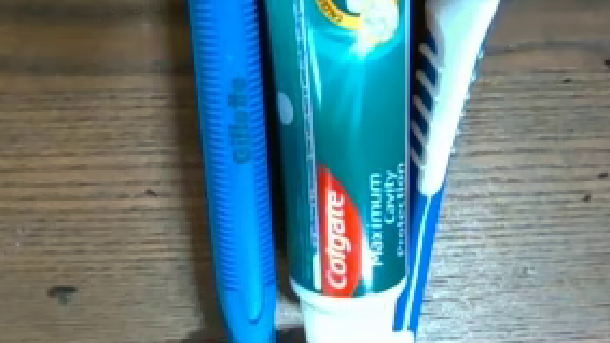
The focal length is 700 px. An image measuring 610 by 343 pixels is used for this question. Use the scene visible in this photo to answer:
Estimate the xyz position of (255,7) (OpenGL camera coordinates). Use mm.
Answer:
(-8, 27, -114)

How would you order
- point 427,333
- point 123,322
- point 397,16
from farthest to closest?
point 427,333 → point 123,322 → point 397,16

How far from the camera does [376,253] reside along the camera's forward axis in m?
0.127

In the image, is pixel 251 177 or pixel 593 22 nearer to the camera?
pixel 251 177

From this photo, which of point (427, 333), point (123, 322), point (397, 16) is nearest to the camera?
point (397, 16)

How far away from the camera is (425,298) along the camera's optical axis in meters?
0.162

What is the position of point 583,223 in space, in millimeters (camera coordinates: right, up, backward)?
(57, -11, -165)

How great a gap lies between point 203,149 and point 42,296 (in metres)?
0.048

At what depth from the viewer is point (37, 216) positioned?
0.422ft

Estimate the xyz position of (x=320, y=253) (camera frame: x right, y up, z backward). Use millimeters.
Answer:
(2, -14, -126)

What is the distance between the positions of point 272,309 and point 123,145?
0.139 ft

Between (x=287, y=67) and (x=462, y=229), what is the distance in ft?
0.202

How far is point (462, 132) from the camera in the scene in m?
0.147

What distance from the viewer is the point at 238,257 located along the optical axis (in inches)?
5.08

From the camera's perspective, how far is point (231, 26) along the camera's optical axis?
11.1 centimetres

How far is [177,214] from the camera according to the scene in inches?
5.39

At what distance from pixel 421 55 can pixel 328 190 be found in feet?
0.098

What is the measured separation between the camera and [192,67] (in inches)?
4.95

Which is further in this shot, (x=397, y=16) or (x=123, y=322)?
(x=123, y=322)

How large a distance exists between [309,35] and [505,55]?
0.158ft

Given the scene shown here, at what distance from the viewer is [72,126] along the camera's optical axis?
123mm

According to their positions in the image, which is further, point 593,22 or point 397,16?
point 593,22
